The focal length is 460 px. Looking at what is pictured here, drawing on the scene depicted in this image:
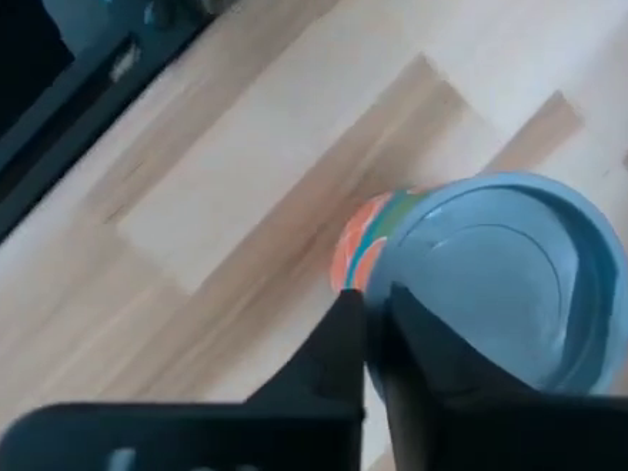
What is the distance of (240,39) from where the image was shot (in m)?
0.127

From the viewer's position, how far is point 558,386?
105 mm

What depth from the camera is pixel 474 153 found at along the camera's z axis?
136 millimetres

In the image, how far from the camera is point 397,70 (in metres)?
0.131

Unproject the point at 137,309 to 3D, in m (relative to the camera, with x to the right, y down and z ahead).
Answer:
(-0.050, 0.021, 0.133)

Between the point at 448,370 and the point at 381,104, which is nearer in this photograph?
the point at 448,370

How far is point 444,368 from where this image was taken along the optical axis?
6.8cm

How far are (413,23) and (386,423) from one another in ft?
0.388

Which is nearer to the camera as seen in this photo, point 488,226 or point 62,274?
point 488,226

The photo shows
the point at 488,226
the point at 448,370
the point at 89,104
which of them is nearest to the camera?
the point at 448,370

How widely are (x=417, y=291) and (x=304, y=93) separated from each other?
64 mm

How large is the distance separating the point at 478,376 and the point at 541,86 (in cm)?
10.4

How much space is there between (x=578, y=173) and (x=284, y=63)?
94 mm

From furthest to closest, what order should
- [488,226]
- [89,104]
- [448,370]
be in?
[89,104]
[488,226]
[448,370]

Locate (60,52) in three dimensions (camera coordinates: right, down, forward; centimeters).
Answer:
(-6.7, -4.8, 12.3)

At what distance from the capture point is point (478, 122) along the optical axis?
13.5 cm

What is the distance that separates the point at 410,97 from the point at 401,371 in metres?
0.085

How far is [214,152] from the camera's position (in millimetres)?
130

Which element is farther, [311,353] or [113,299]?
[113,299]

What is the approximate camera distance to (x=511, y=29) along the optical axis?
0.434 feet

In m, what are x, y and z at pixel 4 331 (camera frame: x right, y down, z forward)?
(-0.087, 0.027, 0.131)

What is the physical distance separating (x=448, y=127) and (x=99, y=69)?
9.8 centimetres

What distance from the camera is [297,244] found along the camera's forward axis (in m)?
0.135
